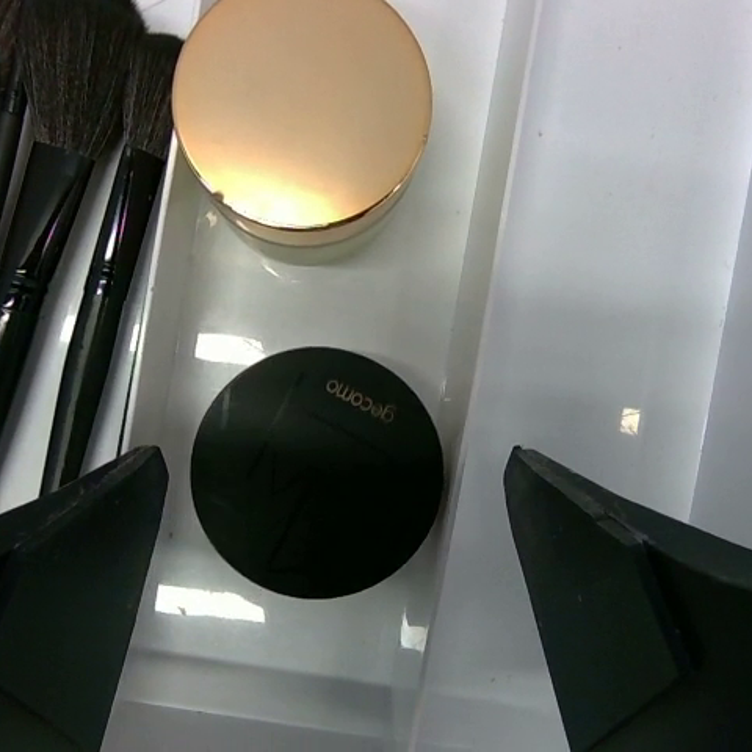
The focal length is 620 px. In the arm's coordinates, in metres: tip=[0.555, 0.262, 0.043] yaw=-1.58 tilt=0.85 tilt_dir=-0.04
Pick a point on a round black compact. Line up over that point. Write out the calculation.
Round black compact: pixel (317, 470)
Going straight down, the gripper lands at: (331, 459)
Gap right in the picture ~ -0.003 m
Gap up in the picture ~ -0.002 m
Picture right, in the arm's axes = (cos(yaw), sin(yaw)) = (cos(-1.58), sin(-1.58)) = (-0.009, -1.000)
Picture up, in the arm's axes = (-sin(yaw), cos(yaw)) = (1.000, -0.009)
Move = gap right * picture right + gap up * picture up = -0.003 * (-0.009, -1.000) + (-0.002) * (1.000, -0.009) = (-0.002, 0.003) m
Target = tip + move = (0.555, 0.262) + (-0.002, 0.003) = (0.553, 0.265) m
Length of the move = sqrt((-0.002)**2 + 0.003**2) = 0.004 m
Lined up already (within 0.02 m)? 0.004 < 0.02, so yes
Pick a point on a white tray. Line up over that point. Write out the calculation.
White tray: pixel (635, 235)
Going straight down, the gripper lands at: (331, 459)
Gap right in the picture ~ 0.089 m
Gap up in the picture ~ 0.061 m
Picture right, in the arm's axes = (cos(yaw), sin(yaw)) = (cos(-1.58), sin(-1.58)) = (-0.009, -1.000)
Picture up, in the arm's axes = (-sin(yaw), cos(yaw)) = (1.000, -0.009)
Move = gap right * picture right + gap up * picture up = 0.089 * (-0.009, -1.000) + 0.061 * (1.000, -0.009) = (0.060, -0.090) m
Target = tip + move = (0.555, 0.262) + (0.060, -0.090) = (0.615, 0.172) m
Length of the move = sqrt(0.060**2 + (-0.090)**2) = 0.108 m
Lined up already (within 0.02 m)? 0.108 >= 0.02, so no
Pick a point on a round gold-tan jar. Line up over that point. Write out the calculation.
Round gold-tan jar: pixel (303, 118)
Going straight down, the gripper lands at: (331, 459)
Gap right in the picture ~ -0.006 m
Gap up in the picture ~ 0.075 m
Picture right, in the arm's axes = (cos(yaw), sin(yaw)) = (cos(-1.58), sin(-1.58)) = (-0.009, -1.000)
Picture up, in the arm's axes = (-sin(yaw), cos(yaw)) = (1.000, -0.009)
Move = gap right * picture right + gap up * picture up = -0.006 * (-0.009, -1.000) + 0.075 * (1.000, -0.009) = (0.075, 0.005) m
Target = tip + move = (0.555, 0.262) + (0.075, 0.005) = (0.630, 0.267) m
Length of the move = sqrt(0.075**2 + 0.005**2) = 0.075 m
Lined up already (within 0.02 m)? 0.075 >= 0.02, so no
